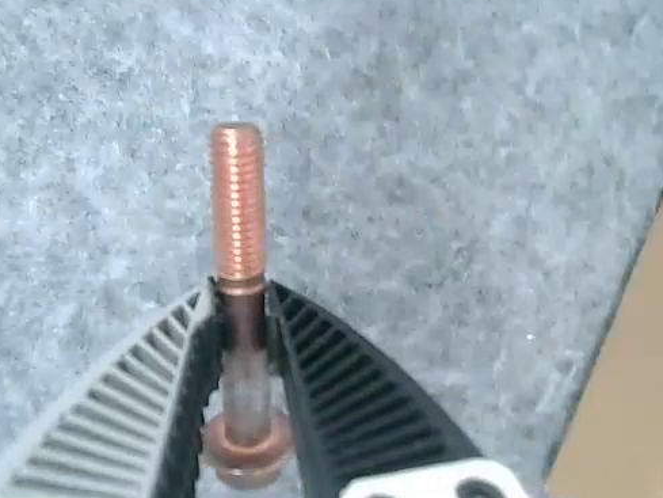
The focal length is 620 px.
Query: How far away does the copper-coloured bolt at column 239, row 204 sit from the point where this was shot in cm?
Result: 11.4 centimetres
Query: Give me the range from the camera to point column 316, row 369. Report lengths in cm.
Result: 10.3 centimetres
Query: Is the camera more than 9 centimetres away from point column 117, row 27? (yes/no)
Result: yes
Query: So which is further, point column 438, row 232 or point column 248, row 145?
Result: point column 438, row 232
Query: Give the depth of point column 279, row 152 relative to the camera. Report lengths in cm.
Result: 17.9 centimetres
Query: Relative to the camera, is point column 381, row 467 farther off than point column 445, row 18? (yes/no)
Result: no
